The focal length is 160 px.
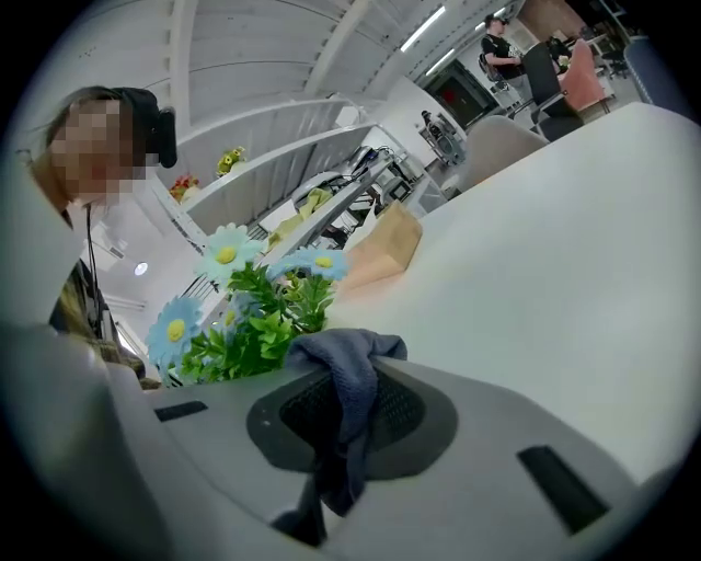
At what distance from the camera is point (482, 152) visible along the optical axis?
58.5cm

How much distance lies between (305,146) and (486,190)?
1.070 meters

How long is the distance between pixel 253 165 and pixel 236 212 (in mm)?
352

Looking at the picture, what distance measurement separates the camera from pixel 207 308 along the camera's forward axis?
4.983 meters

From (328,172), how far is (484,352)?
48.66 inches

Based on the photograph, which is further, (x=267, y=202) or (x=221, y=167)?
(x=267, y=202)

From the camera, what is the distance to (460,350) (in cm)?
11.6

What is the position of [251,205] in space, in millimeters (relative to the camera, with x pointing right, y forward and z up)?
(-709, 963, 478)

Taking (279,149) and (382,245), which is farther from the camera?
(279,149)

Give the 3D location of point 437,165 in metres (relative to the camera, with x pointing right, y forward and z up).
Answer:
(2.490, 4.244, 3.382)

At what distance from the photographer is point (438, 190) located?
1661 millimetres

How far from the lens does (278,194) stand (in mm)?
1204

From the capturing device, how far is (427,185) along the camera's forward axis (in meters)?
1.532

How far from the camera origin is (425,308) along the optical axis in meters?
0.178

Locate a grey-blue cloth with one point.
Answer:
[349,434]

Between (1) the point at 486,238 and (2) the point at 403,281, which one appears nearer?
(1) the point at 486,238

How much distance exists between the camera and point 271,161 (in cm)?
71.4

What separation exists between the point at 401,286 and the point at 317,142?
122.6 centimetres
